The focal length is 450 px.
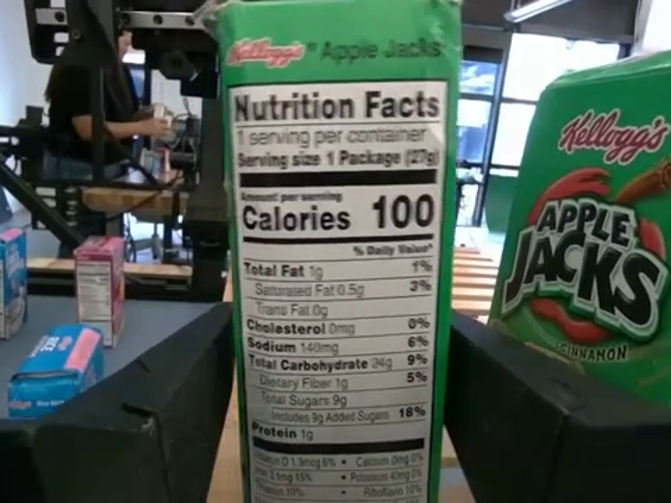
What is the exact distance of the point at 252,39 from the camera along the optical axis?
0.070 metres

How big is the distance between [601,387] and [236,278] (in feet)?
0.196

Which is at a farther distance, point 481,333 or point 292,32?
point 481,333

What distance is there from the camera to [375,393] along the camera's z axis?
8.5 cm

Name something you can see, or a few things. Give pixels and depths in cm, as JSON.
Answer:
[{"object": "narrow nutrition panel", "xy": [333, 365], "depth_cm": 8.3}]

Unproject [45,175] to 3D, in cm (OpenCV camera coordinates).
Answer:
(-115.0, -30.2, 169.8)

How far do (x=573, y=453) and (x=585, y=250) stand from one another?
0.229 ft

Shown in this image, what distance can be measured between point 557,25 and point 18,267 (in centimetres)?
462.9

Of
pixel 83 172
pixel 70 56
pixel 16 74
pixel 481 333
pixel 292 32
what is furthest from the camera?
pixel 16 74

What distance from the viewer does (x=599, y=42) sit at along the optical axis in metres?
4.135

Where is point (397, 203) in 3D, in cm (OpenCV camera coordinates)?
(1.0, -0.8, 7.8)

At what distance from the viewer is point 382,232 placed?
0.258ft

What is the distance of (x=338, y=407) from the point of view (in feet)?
0.280

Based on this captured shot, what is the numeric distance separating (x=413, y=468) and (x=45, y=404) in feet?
0.792

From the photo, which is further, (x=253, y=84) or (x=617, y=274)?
(x=617, y=274)

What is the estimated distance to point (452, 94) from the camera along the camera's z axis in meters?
0.074

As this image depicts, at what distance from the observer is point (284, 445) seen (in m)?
0.086

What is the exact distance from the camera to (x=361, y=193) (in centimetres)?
7.7
